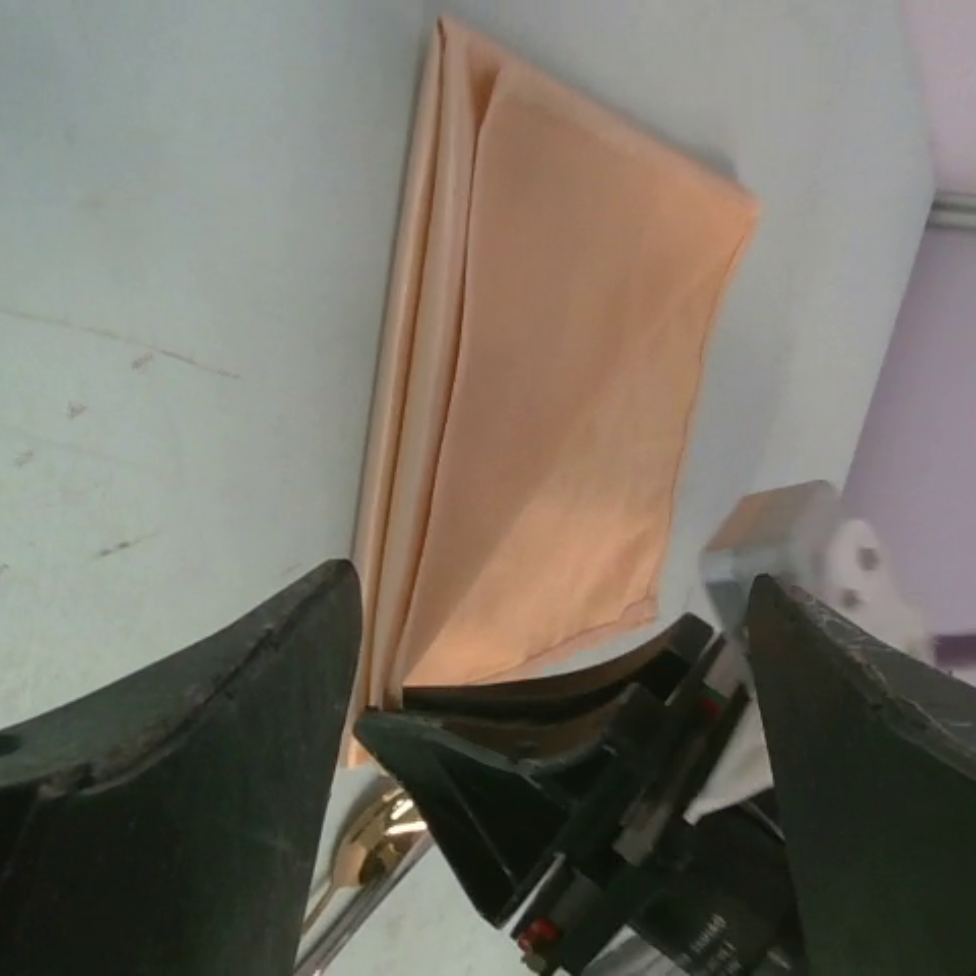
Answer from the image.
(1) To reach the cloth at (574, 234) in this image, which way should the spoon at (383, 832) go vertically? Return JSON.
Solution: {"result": "up"}
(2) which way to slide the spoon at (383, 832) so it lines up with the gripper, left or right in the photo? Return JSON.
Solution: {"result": "right"}
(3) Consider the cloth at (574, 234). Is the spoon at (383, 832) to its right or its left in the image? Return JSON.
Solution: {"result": "left"}
